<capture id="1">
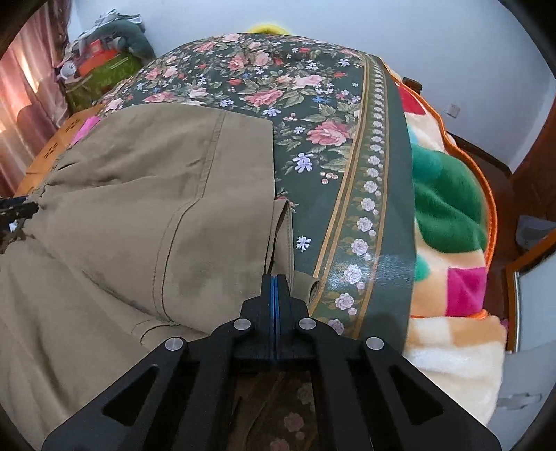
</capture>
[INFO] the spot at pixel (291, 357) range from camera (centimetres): 6.6
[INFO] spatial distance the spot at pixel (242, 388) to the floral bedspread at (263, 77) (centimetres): 45.3
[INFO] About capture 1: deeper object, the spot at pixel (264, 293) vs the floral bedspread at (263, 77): floral bedspread at (263, 77)
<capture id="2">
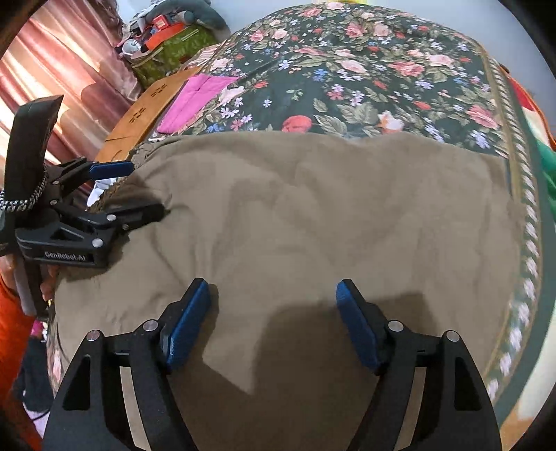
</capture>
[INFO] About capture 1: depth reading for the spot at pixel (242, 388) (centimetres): 8.7
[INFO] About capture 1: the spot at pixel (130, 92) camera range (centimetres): 39.3
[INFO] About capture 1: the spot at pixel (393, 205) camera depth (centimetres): 14.0
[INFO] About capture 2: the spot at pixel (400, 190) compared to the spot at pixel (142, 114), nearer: spot at pixel (400, 190)
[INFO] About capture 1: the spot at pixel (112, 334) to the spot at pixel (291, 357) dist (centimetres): 12.1
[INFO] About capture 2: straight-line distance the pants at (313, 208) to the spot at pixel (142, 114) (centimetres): 73.1
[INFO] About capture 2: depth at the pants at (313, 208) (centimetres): 13.6
